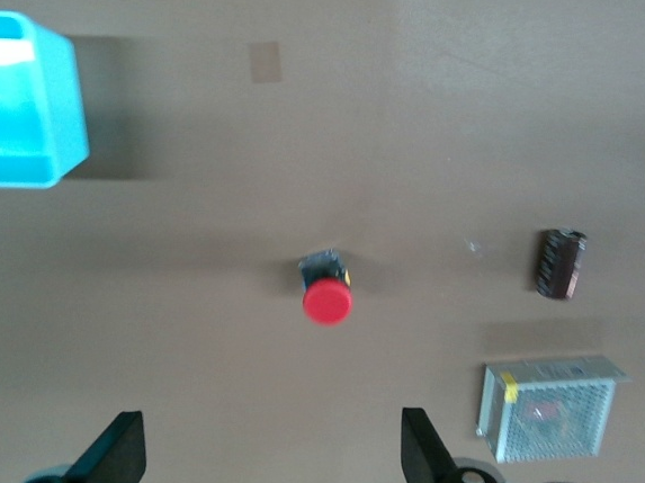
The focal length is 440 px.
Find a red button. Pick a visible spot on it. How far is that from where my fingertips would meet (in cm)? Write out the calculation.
Where the fingertips would meet: pixel (275, 419), depth ~ 16.4 cm
Red button: pixel (328, 297), depth ~ 33.7 cm
Forward = object depth - fingertip depth = 33.7 - 16.4 = 17.3 cm
Right of the fingertips ~ 3.0 cm
Down from the fingertips ~ -2.9 cm
Distance = sqrt(forward**2 + right**2 + down**2) = sqrt(17.3**2 + 3.0**2 + (-2.9)**2) = 17.8 cm
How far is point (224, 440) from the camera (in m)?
0.478
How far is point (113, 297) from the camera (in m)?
0.410
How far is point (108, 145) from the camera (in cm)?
36.0
